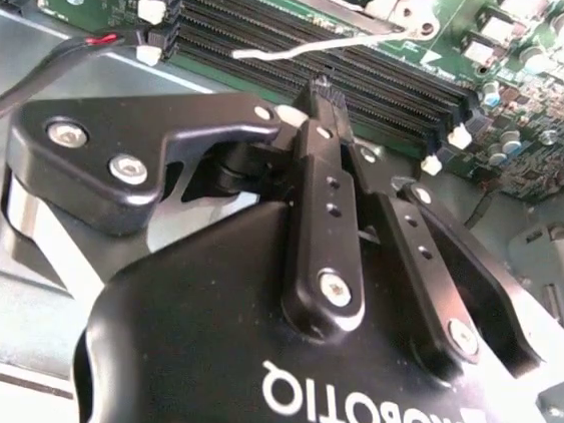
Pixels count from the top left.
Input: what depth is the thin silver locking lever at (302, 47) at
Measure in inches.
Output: 6.6 inches.
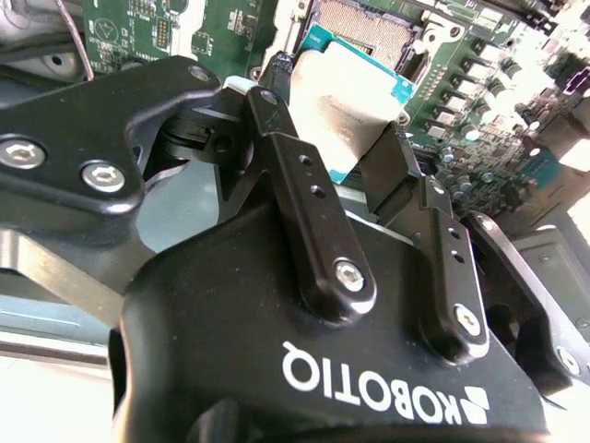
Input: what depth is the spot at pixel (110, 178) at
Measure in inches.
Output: 2.4 inches.
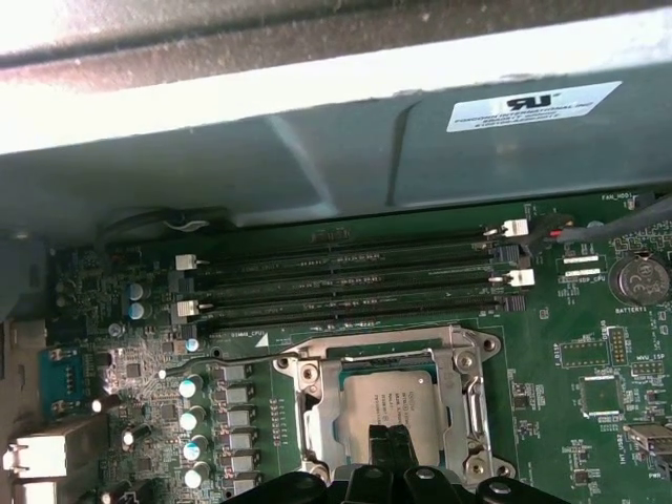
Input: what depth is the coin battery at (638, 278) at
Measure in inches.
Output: 6.9 inches.
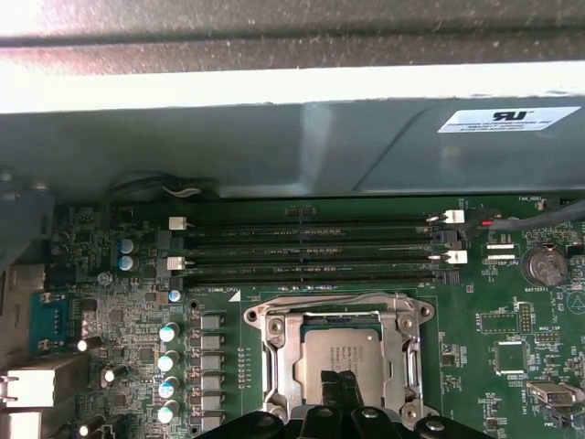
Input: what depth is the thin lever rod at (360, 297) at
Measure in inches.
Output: 7.7 inches.
